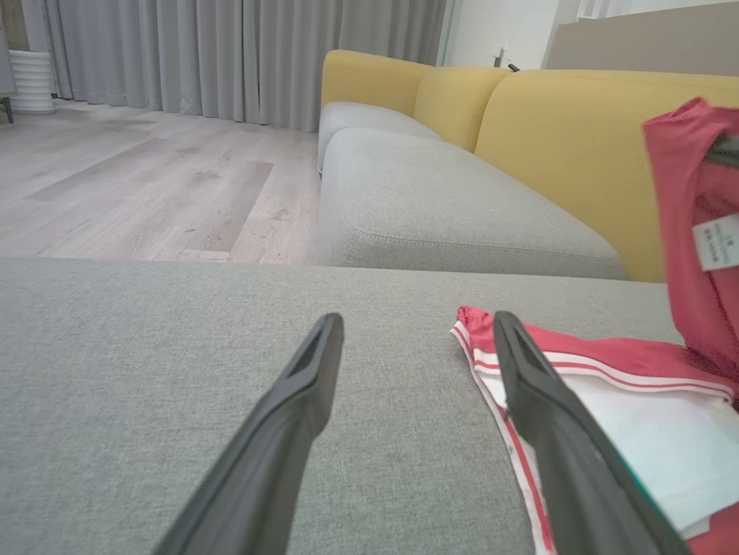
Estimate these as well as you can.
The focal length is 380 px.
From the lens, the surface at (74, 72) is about 303.9 centimeters away.
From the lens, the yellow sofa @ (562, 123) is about 95.7 centimeters away.
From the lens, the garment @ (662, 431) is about 17.4 centimeters away.
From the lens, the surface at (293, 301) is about 29.8 centimeters away.
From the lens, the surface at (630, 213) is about 69.8 centimeters away.
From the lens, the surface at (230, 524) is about 5.6 centimeters away.
